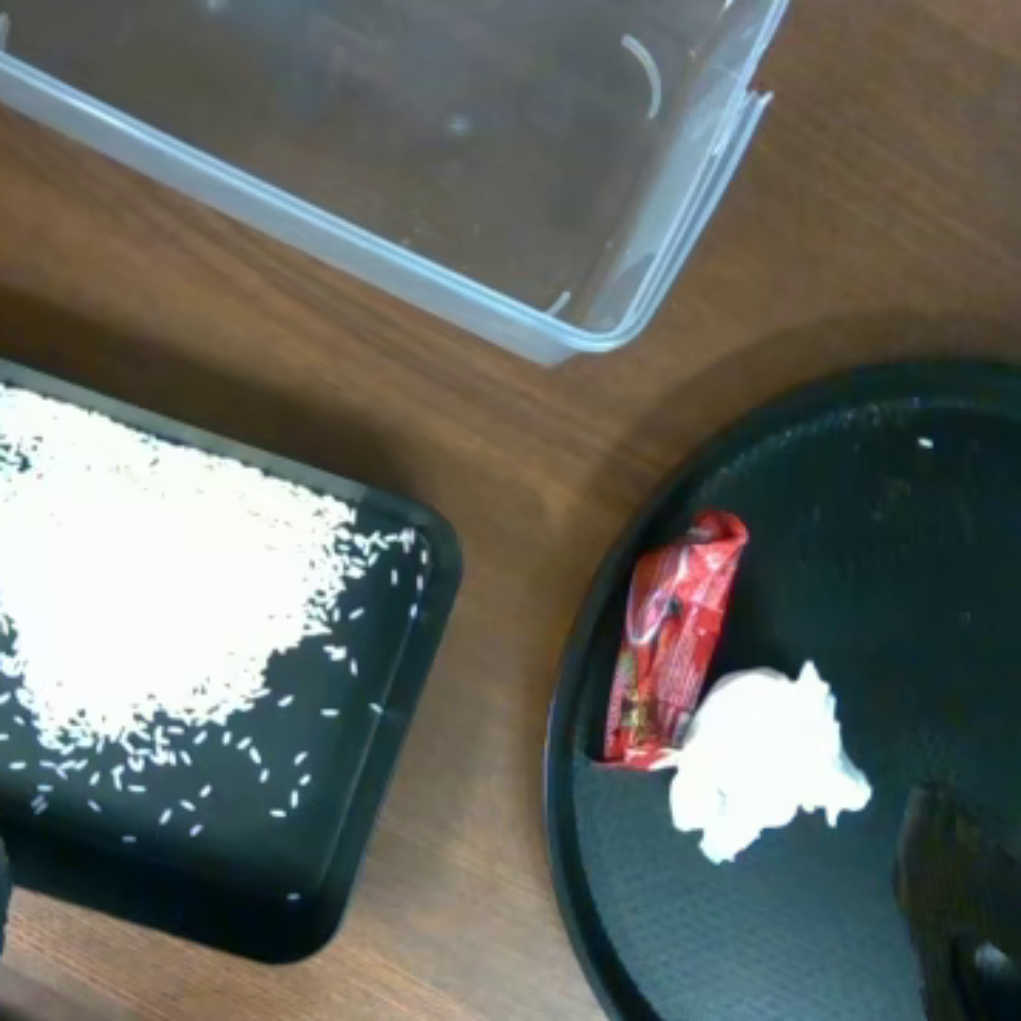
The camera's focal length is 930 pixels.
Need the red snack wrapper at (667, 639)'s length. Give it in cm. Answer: 10.9
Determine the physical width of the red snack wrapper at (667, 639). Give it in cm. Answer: 3.6
